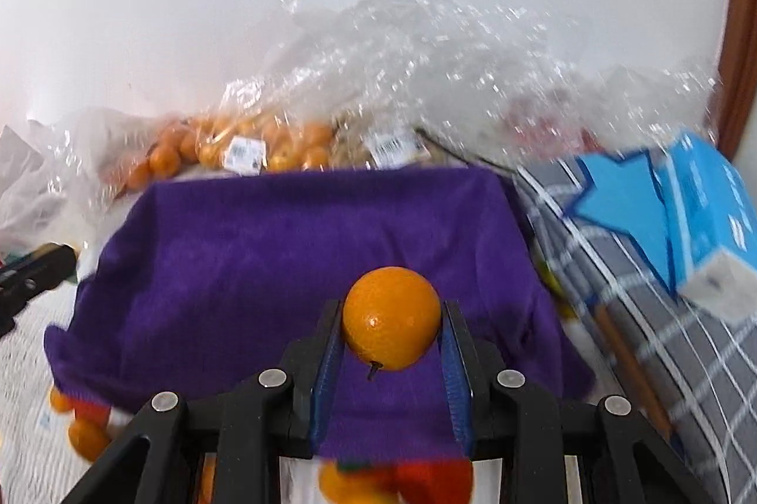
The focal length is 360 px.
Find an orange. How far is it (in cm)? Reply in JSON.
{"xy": [392, 308], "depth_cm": 10.4}
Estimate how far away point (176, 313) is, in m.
0.232
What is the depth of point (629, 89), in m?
0.354
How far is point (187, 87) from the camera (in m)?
0.404
